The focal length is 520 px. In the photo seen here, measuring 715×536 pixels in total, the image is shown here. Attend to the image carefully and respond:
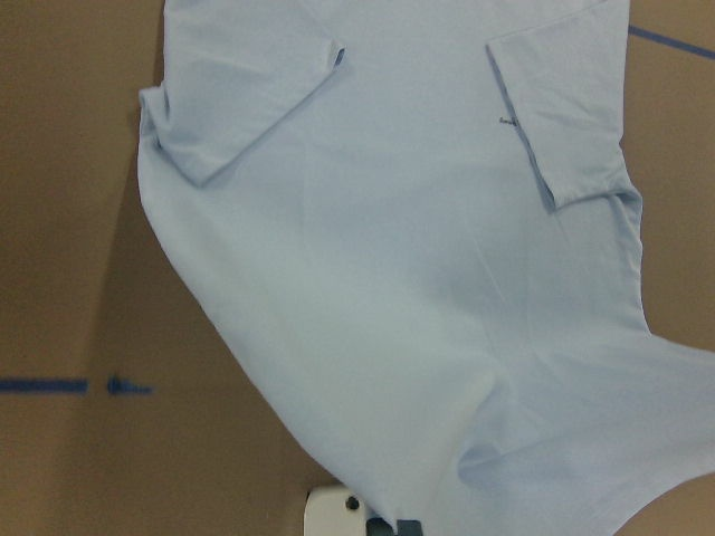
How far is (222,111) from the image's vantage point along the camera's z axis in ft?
1.274

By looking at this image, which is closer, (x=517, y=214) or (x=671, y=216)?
(x=517, y=214)

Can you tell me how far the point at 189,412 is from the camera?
380 millimetres

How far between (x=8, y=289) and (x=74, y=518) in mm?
163

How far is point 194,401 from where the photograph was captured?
381 millimetres

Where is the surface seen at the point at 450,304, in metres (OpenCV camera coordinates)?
(0.080, 0.029, 0.448)

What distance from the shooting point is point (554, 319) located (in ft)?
1.602

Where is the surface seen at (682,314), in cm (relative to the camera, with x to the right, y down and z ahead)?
(35.0, 4.7, 56.1)

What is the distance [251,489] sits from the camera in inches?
15.34

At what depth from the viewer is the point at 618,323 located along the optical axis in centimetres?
51.0

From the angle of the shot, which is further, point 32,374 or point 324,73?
point 324,73

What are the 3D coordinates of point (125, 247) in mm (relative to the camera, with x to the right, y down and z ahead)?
(-167, -17, 374)

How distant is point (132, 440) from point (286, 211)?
198 millimetres

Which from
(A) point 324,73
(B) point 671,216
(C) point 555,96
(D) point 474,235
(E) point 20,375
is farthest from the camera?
(B) point 671,216

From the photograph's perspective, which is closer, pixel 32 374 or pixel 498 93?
pixel 32 374

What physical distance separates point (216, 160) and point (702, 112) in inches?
21.43

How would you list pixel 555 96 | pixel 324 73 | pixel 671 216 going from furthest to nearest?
1. pixel 671 216
2. pixel 555 96
3. pixel 324 73

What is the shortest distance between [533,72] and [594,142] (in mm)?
96

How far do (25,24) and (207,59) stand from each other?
5.04 inches

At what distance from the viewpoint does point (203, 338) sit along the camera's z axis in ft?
1.266

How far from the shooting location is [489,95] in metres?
0.488

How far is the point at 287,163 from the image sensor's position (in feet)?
1.335

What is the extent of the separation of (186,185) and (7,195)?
121 mm
